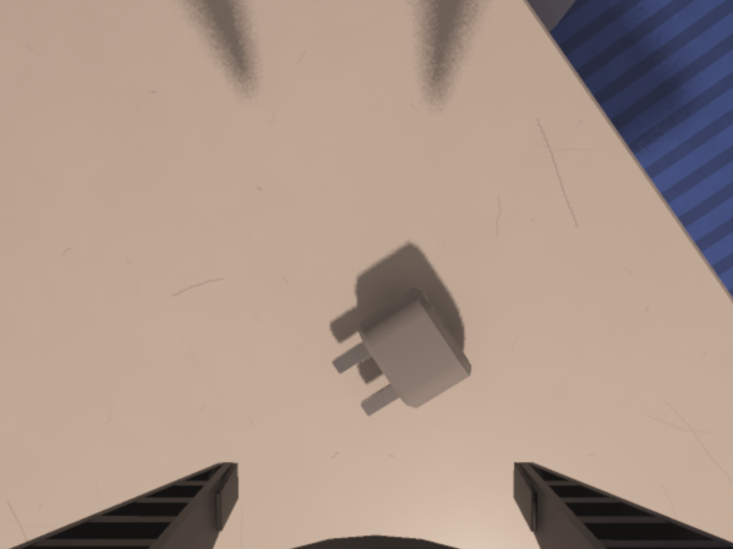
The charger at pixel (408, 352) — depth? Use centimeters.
approx. 21.2 cm

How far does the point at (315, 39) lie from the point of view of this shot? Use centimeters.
approx. 22.1 cm

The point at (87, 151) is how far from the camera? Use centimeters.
approx. 23.5 cm

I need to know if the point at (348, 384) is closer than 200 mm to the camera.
nope

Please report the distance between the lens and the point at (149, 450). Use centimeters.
approx. 25.0 cm

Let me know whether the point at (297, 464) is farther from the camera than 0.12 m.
yep

